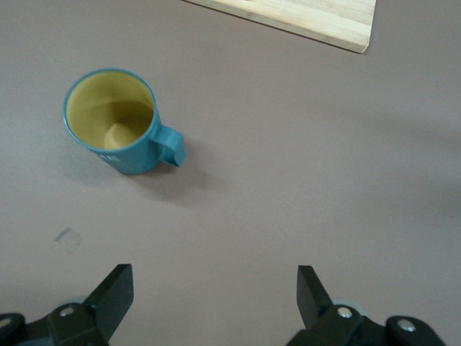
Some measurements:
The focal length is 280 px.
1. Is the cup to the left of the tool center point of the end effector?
yes
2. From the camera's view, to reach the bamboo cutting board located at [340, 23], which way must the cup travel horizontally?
right
